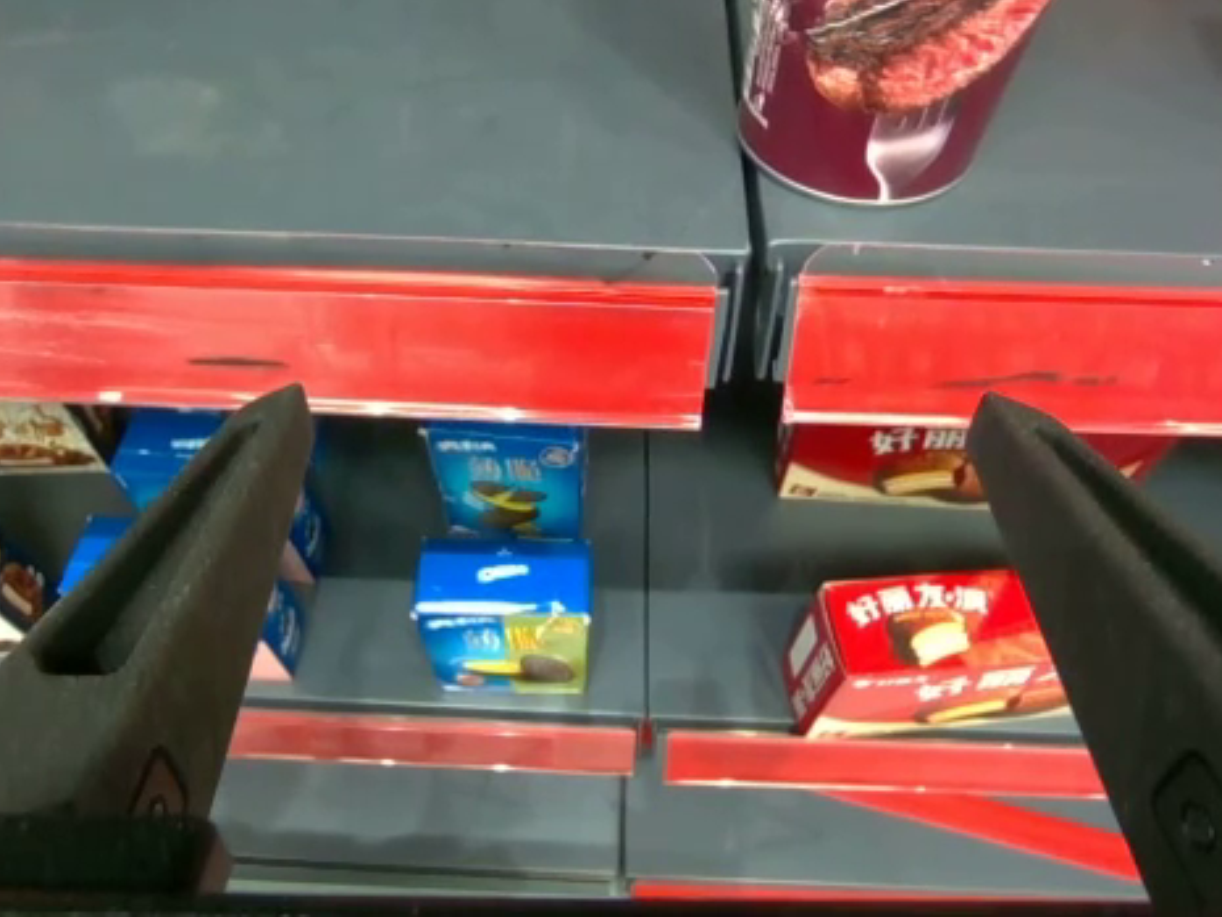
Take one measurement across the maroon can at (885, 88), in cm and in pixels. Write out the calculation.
Actual span ≈ 5.9 cm
Opposite edges: (745, 88), (1002, 88)
Span in pixels = 1002 − 745 = 257 px
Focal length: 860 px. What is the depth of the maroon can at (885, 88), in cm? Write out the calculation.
Distance = focal length × actual span ÷ span in pixels = 860 × 5.9 ÷ 257 = 19.7 cm
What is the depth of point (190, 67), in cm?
25.9
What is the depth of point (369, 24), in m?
0.270
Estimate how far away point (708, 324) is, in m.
0.218
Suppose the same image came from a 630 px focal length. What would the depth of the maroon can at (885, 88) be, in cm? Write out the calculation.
Distance = focal length × actual span ÷ span in pixels = 630 × 5.9 ÷ 257 = 14.5 cm
